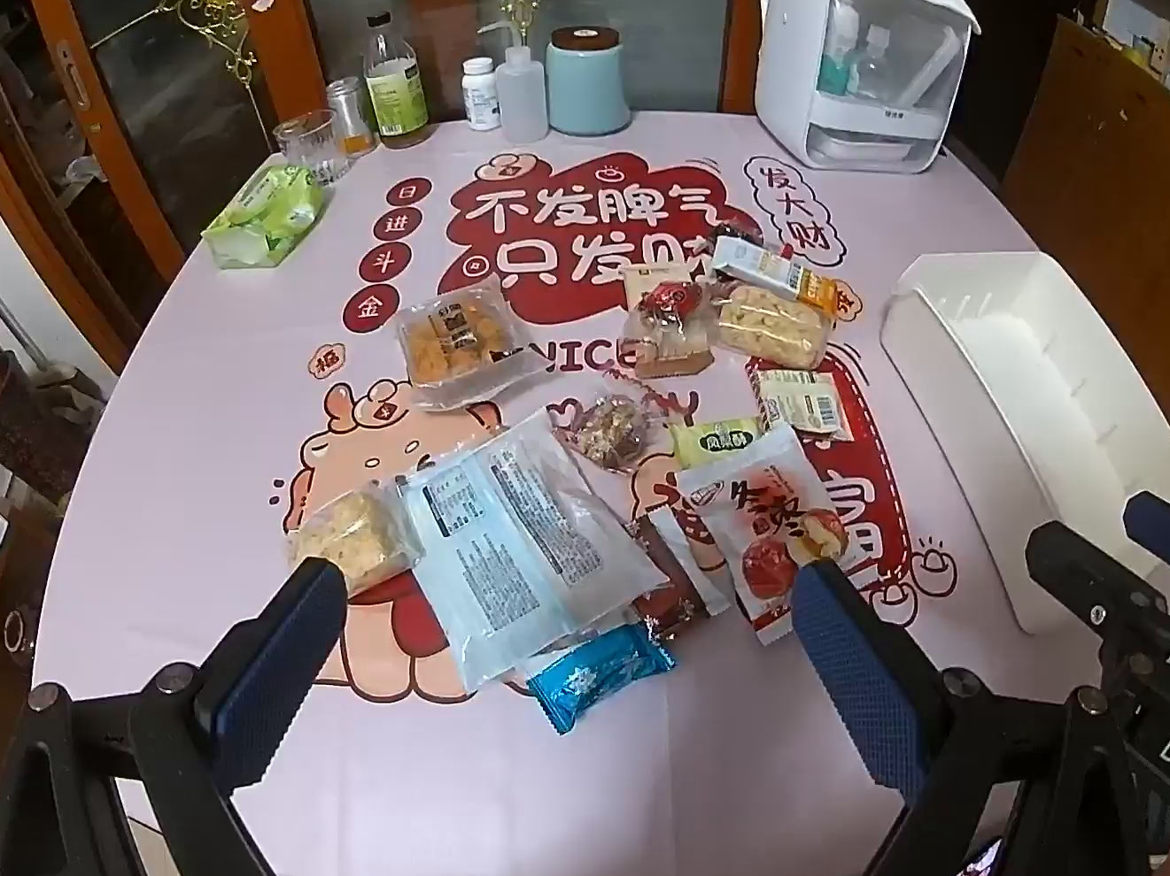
(1) If the wrist camera were rolled a half turn about its viewing axis before the shot, which side of the teal canister at [587, 82] would the white countertop appliance at [860, 51] appear on, left or right?
Solution: left
(2) A horizontal line sweeps down the photo from the top edge. Which of the green tissue pack at [267, 215] or the small blue packet at [599, 675] does it touch first?
Solution: the green tissue pack
(3) Moving straight at a fixed speed, which of the teal canister at [587, 82] or the small blue packet at [599, 675] would take the camera fewer seconds to touch?
Solution: the small blue packet
(4) Which of the small blue packet at [599, 675] or the teal canister at [587, 82] could the wrist camera touch with a shorter straight move?
Solution: the small blue packet
(5) Which sideways nudge to the small blue packet at [599, 675] is the risky one with the white countertop appliance at [860, 51] nearby, left or right from the camera's view?
Solution: right
(6) After turning the picture upside down, would the small blue packet at [599, 675] end up nearer the top edge than the pale blue packet at [515, 529]?
Solution: yes
